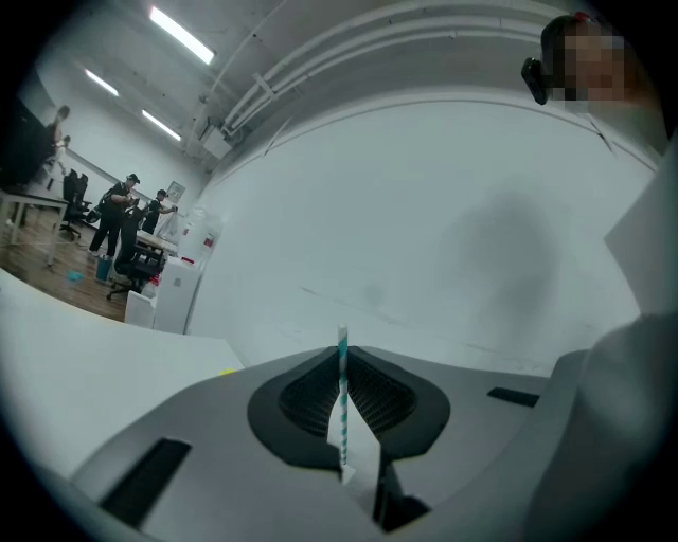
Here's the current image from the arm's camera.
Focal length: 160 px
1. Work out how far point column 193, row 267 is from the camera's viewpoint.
Somewhere near 1006 mm.
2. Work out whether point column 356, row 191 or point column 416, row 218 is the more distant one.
Point column 356, row 191, by depth.
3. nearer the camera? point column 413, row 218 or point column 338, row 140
Point column 413, row 218.
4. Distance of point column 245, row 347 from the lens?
Around 559 mm.
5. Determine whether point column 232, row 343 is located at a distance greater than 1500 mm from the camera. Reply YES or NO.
NO
